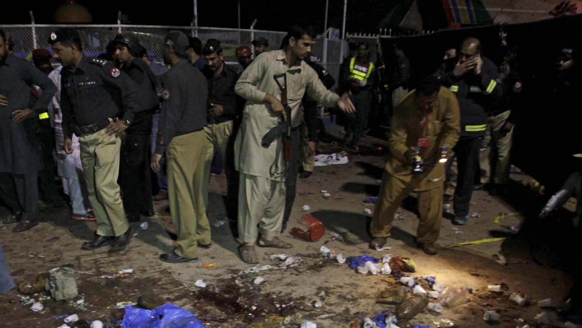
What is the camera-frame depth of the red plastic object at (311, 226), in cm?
496.9
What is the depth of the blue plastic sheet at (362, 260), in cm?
439.1
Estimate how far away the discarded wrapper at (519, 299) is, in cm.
379.3
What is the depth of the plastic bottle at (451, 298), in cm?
381.8
